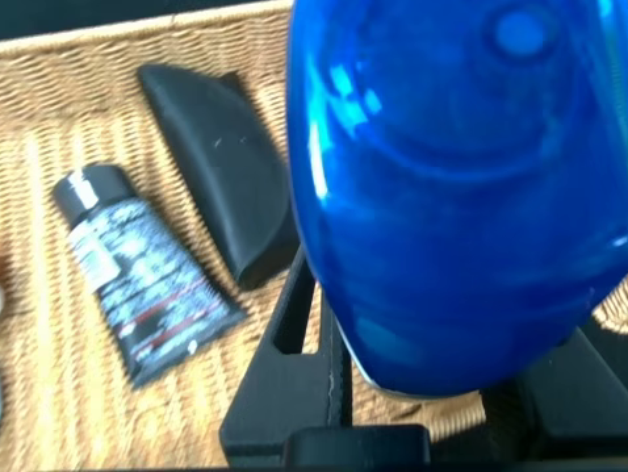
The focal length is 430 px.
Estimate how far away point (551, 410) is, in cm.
6.9
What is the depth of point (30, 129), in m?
0.321
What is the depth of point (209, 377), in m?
0.260
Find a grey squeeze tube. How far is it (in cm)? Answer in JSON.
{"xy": [151, 282], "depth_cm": 25.5}
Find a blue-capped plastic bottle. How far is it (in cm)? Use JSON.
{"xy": [467, 196], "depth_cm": 5.1}
